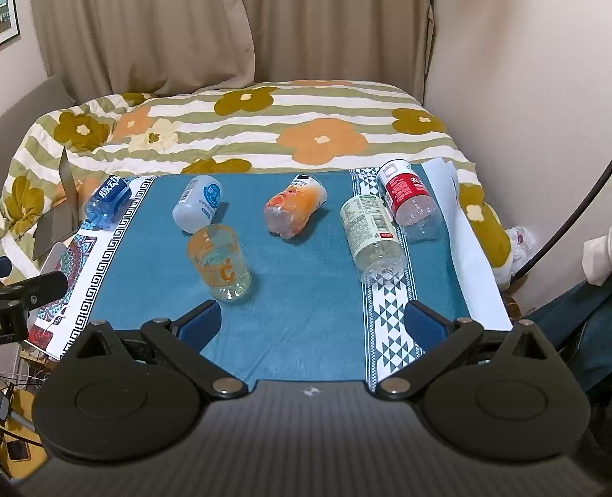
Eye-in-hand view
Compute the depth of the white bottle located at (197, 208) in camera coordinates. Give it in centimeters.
37.4 centimeters
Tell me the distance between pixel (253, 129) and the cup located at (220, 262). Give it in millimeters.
779 millimeters
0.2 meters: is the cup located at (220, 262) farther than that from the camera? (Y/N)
Y
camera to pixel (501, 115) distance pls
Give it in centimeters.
74.2 centimeters
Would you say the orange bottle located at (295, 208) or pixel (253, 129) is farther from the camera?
pixel (253, 129)
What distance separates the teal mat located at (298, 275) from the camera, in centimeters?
36.1 centimeters
